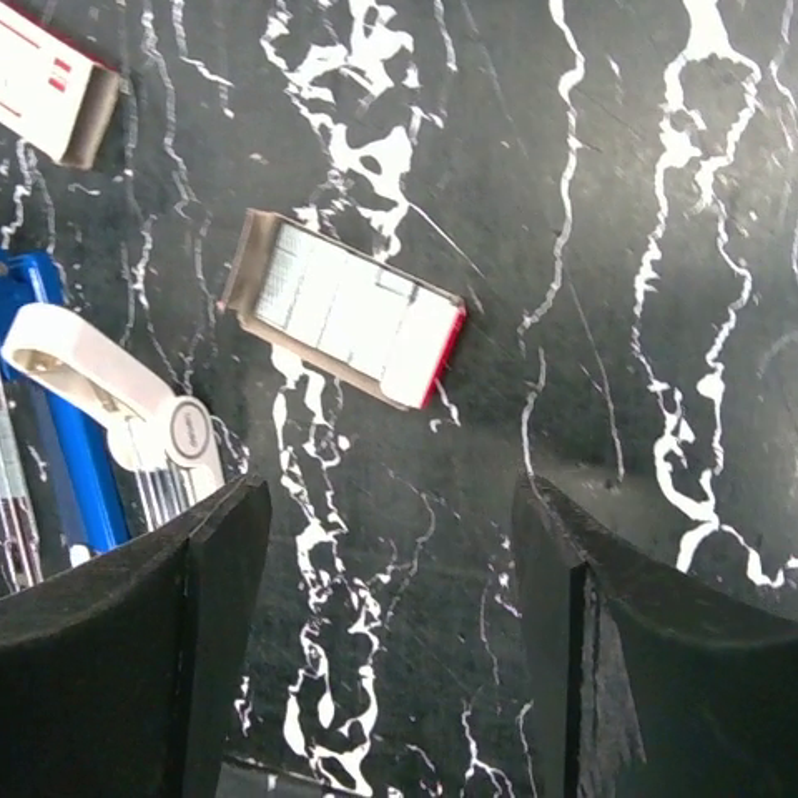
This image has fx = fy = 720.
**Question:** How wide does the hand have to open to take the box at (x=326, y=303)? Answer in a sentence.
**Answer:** The box at (x=326, y=303) has a width of 1.6 inches.

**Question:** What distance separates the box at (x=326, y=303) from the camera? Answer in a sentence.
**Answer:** From where the picture was taken, the box at (x=326, y=303) is about 9.5 inches away.

